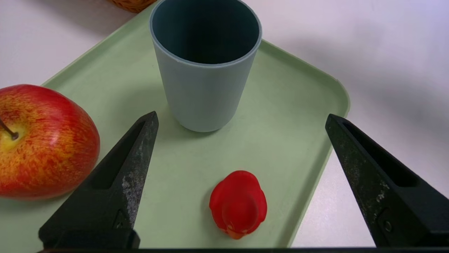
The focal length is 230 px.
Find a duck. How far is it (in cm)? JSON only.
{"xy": [238, 204], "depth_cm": 15.5}
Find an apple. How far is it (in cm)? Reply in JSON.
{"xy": [41, 141], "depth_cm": 13.8}
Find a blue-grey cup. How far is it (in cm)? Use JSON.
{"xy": [203, 70], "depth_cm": 13.1}
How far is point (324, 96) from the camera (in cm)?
26.1
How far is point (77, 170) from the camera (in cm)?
15.8
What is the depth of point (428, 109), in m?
0.270
